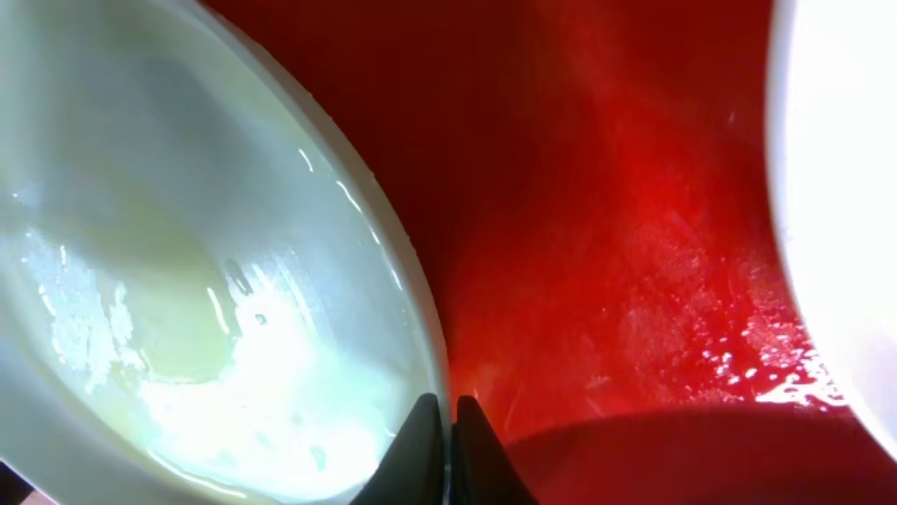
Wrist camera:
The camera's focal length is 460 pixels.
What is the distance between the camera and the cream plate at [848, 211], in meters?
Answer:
0.065
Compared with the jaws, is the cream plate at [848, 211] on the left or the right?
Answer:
right
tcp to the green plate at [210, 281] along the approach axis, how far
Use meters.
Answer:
0.033
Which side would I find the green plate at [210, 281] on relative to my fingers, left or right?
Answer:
left
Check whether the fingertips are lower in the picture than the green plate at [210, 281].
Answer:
yes
